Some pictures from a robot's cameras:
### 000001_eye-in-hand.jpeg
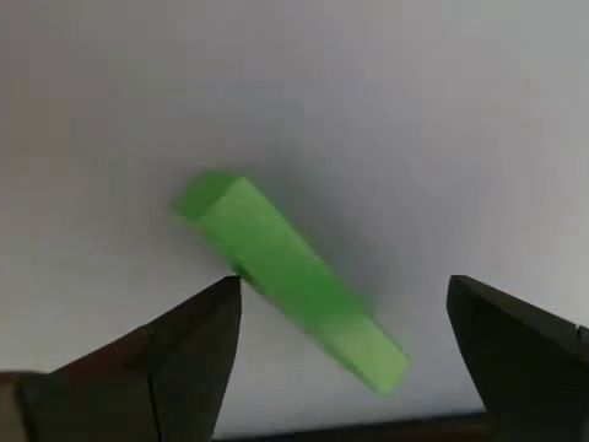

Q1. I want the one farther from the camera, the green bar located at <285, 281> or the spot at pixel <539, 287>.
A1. the spot at pixel <539, 287>

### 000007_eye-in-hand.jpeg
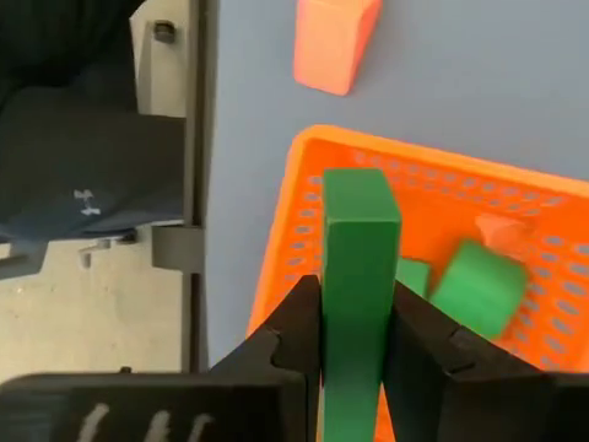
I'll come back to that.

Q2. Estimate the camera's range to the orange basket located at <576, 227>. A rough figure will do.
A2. 14 cm

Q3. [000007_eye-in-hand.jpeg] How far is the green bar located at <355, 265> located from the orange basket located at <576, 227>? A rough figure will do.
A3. 11 cm

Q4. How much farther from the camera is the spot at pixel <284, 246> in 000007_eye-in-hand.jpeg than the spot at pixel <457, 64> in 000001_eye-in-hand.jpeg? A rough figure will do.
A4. 7 cm

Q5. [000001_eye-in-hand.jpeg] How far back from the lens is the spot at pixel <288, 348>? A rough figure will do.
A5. 13 cm

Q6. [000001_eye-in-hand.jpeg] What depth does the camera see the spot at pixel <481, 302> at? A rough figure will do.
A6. 9 cm

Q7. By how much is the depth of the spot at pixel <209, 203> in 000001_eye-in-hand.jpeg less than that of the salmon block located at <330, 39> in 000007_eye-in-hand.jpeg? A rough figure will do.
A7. 9 cm

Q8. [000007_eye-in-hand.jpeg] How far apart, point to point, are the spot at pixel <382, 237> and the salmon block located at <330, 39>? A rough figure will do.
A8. 14 cm

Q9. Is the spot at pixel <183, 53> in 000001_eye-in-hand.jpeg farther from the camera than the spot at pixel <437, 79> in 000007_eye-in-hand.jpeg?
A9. no

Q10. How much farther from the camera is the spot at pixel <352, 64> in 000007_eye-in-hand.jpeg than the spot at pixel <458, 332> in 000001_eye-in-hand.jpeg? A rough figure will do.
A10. 9 cm

